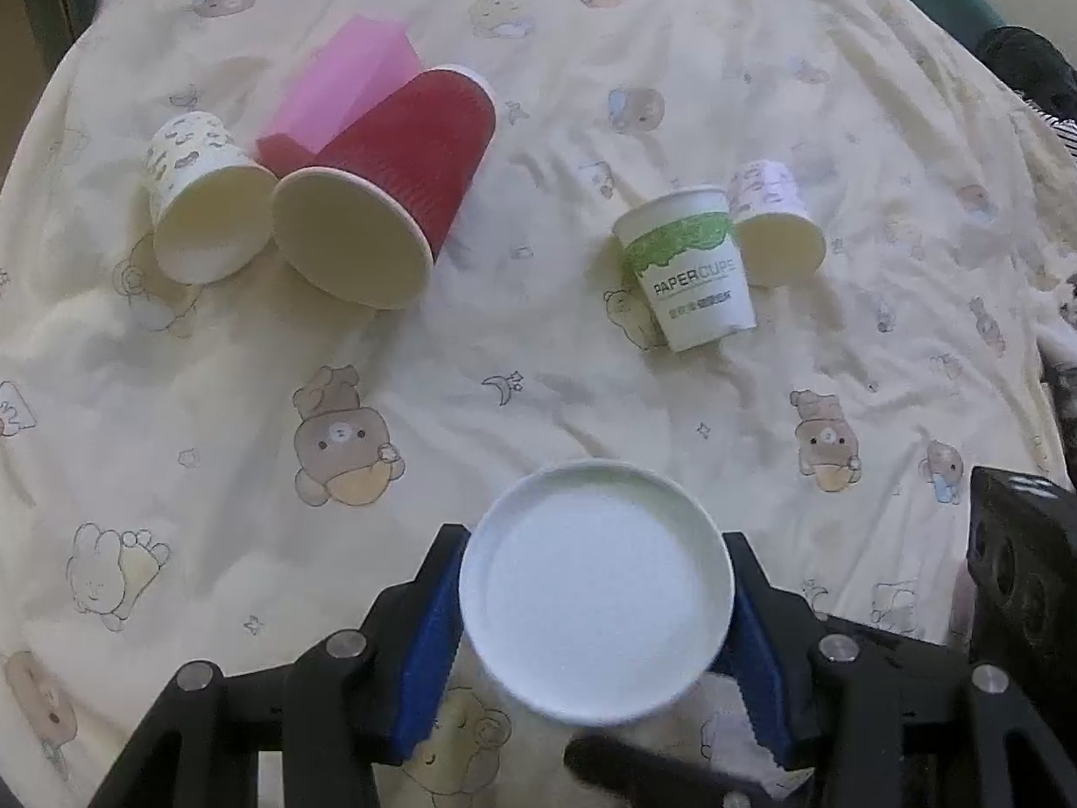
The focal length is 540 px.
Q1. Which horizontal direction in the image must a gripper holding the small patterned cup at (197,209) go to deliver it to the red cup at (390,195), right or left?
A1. Right

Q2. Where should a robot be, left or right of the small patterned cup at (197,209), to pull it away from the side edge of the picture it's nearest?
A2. Right

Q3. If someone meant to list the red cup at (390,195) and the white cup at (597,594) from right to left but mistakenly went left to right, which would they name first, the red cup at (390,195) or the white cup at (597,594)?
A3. The red cup

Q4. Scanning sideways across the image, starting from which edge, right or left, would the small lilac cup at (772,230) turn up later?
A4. Left

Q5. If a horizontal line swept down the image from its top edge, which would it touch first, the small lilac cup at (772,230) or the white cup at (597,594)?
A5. The small lilac cup

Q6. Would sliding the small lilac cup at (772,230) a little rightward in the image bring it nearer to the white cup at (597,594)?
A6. No

